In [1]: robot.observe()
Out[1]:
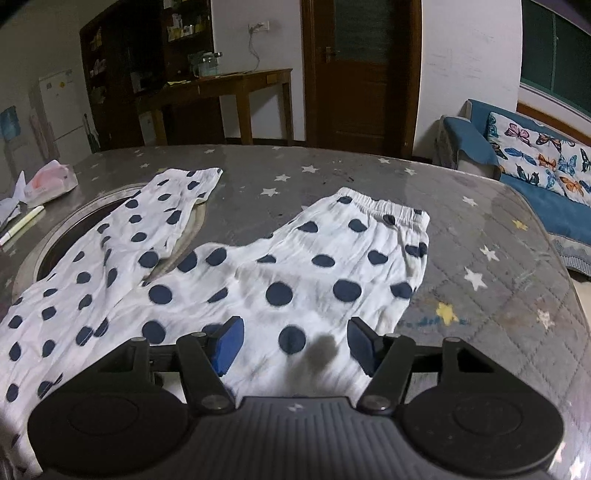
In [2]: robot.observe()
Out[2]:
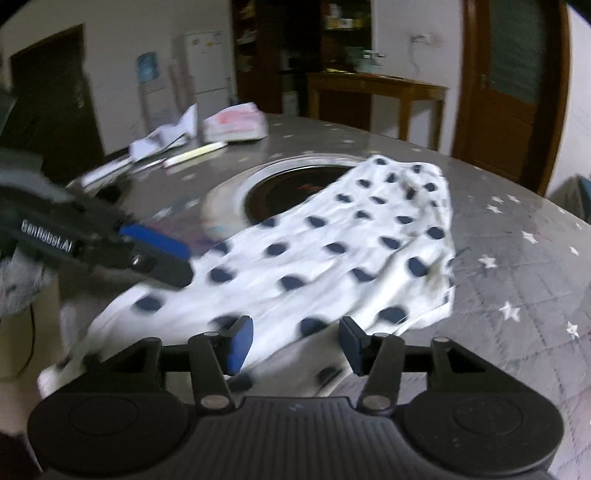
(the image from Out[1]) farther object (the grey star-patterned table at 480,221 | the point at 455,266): grey star-patterned table at 480,221
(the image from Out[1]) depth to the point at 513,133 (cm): 123
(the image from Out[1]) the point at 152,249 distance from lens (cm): 26
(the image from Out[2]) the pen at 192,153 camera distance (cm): 50
